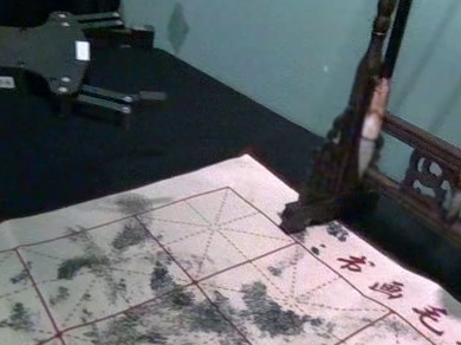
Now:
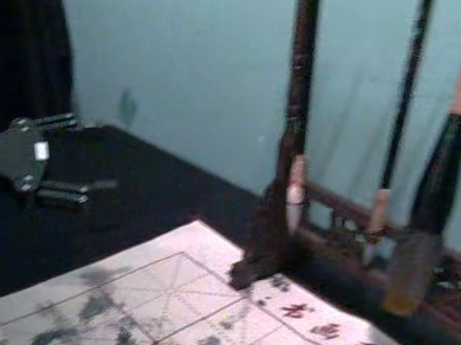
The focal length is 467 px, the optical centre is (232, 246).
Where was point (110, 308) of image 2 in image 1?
[146, 240]
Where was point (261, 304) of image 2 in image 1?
[315, 252]
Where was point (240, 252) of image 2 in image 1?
[295, 192]
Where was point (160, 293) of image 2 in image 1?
[202, 229]
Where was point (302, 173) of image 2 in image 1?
[383, 102]
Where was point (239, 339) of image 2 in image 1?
[288, 288]
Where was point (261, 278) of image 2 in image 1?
[317, 223]
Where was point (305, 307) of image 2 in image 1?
[365, 261]
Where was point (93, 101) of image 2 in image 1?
[141, 19]
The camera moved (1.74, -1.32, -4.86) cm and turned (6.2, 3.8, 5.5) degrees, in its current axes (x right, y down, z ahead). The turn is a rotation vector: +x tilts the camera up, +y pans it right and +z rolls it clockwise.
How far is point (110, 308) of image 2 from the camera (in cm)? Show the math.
Same point in image 1: (146, 240)
Lens distortion: small
Corrected for the turn = (146, 240) rotated by (-6.2, -3.8, -5.5) degrees = (115, 301)
Parallax in y = 301 - 308 = -7 px, too small to triangulate
Estimated depth ≈ 41.3 cm
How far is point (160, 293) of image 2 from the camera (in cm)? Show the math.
Same point in image 1: (202, 229)
Lens distortion: small
Corrected for the turn = (202, 229) rotated by (-6.2, -3.8, -5.5) degrees = (172, 284)
Parallax in x = 172 - 160 = 12 px
Pixels from centre = 172 - 232 = -60 px
Depth = (focal length × move right - pixels from centre × move ahead) / parallax = (467 × 1.74 - (-60) × (-4.86)) / 12 = (812.58 - 291.6) / 12 = 520.98 / 12 = 43.4 cm
